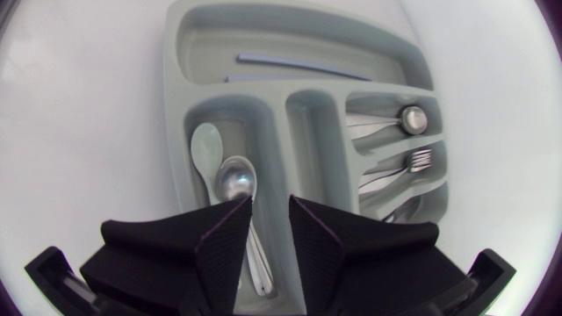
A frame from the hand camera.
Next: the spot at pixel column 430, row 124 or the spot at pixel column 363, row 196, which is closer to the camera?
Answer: The spot at pixel column 363, row 196.
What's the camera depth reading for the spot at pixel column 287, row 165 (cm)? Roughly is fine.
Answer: 13 centimeters.
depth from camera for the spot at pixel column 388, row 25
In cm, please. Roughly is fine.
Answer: 30 centimeters.
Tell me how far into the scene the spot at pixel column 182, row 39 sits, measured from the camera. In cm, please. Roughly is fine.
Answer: 13 centimeters.
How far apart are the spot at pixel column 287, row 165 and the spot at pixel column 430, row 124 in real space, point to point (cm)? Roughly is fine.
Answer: 27 centimeters.
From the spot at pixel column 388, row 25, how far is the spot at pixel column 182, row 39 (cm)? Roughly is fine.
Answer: 38 centimeters.
